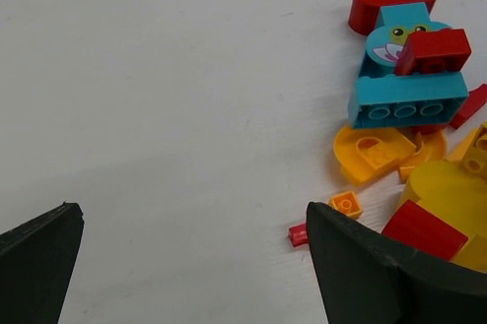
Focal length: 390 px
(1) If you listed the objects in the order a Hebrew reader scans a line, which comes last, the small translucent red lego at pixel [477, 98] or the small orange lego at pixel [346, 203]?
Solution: The small orange lego.
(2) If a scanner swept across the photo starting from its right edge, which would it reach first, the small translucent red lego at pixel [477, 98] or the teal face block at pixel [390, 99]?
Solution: The small translucent red lego.
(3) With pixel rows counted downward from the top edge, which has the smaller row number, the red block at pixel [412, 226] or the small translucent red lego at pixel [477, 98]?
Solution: The small translucent red lego.
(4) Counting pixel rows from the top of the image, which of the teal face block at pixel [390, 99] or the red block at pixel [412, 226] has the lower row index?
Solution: The teal face block.
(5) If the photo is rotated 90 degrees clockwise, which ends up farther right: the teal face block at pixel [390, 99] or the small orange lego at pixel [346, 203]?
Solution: The teal face block.
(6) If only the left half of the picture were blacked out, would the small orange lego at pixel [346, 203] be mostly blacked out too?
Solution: No.
